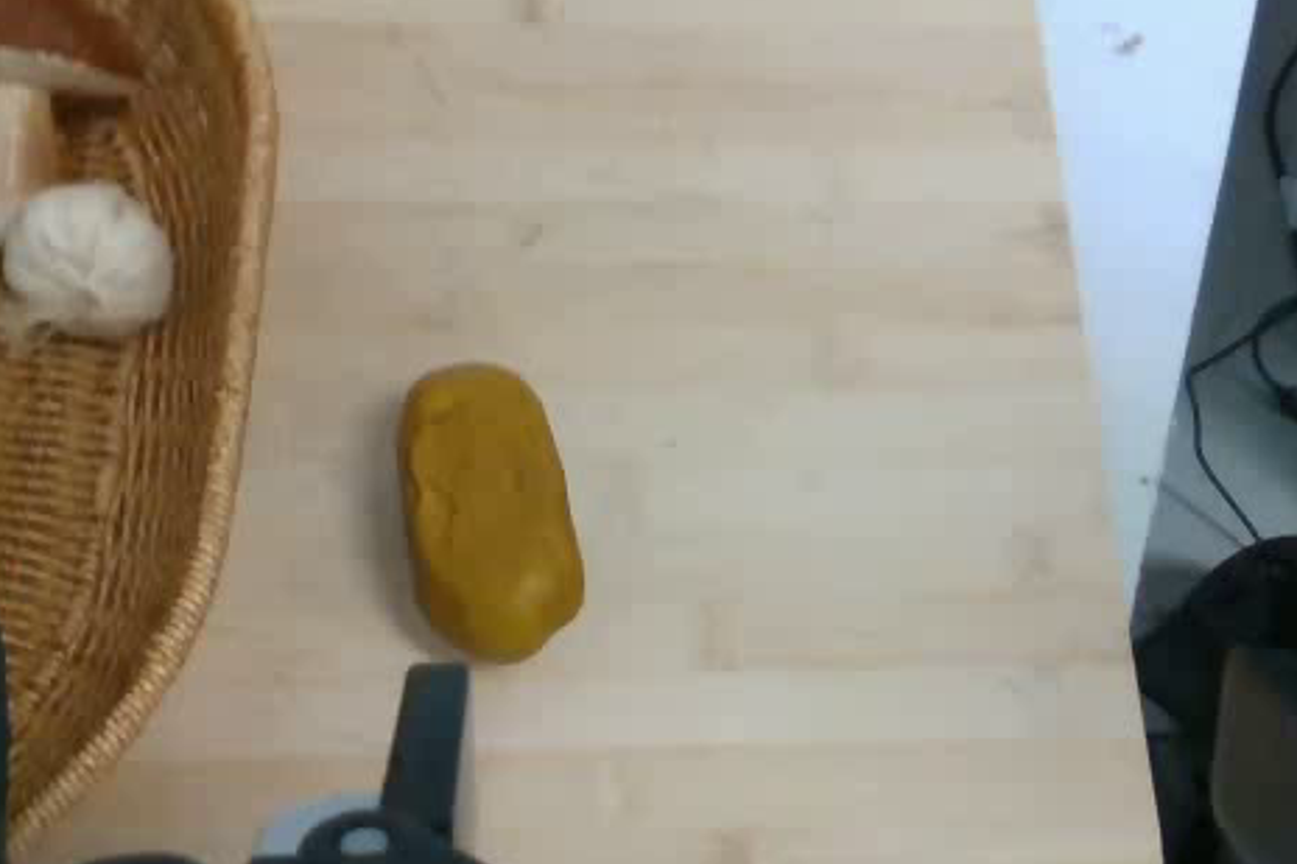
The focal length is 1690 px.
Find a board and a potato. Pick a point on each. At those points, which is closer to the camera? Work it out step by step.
Board: pixel (845, 404), depth ~ 56.9 cm
Potato: pixel (487, 515), depth ~ 49.3 cm
Comparison: 49.3 < 56.9
Closer to the camera: potato
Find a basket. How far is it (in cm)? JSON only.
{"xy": [219, 261], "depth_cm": 53.2}
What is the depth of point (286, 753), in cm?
51.2
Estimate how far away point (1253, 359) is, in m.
1.685
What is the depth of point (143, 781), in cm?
50.6
